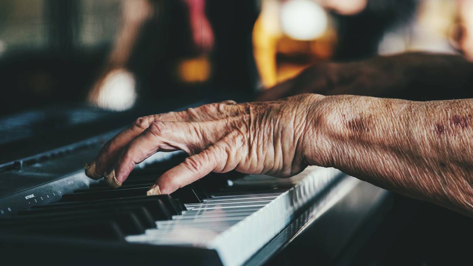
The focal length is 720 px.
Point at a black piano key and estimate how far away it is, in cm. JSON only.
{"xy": [145, 202], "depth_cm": 37.4}
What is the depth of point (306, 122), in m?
0.430
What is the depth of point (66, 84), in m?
0.501
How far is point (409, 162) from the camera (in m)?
0.416
